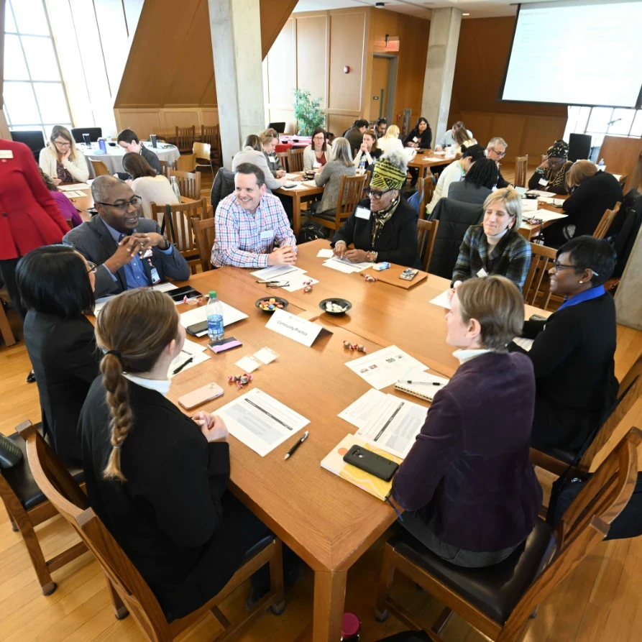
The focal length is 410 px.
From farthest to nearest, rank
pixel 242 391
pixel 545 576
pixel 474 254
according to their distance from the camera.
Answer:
1. pixel 474 254
2. pixel 242 391
3. pixel 545 576

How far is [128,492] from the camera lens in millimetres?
1008

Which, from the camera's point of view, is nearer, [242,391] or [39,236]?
[242,391]

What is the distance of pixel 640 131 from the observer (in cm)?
888

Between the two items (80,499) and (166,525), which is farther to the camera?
(80,499)

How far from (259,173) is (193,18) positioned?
701cm

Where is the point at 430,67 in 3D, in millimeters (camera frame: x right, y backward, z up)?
(2419, -9102, 5617)

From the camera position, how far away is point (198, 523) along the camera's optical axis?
103 cm

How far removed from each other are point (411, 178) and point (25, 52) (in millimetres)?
8184

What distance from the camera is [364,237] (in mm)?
2914

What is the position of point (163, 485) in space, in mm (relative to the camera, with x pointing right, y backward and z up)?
(-367, -959, -384)

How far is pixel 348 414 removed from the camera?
1.39m

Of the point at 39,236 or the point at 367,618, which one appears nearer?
the point at 367,618

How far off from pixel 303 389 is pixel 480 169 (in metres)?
2.88

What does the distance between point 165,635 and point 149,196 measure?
10.6 ft

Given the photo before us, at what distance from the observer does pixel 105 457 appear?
101cm

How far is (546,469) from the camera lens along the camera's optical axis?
1734mm

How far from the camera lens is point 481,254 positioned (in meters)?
2.45

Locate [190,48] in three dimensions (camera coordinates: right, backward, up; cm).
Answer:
(-259, -818, 542)

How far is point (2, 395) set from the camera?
8.63 feet

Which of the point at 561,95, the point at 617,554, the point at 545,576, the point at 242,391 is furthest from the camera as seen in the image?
the point at 561,95

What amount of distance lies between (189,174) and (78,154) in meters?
1.41

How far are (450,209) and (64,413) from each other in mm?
2677
